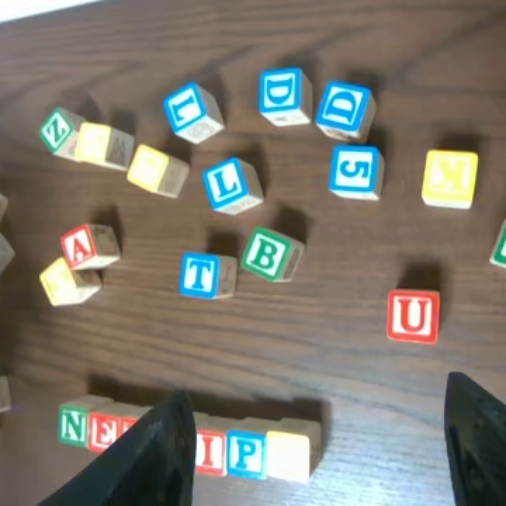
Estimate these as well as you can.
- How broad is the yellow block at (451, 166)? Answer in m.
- 0.029 m
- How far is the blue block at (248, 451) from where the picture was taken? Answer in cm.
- 31.2 cm
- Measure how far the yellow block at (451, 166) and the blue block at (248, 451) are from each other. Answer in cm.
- 23.1 cm
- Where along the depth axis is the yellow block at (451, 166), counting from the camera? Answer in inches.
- 10.9 in
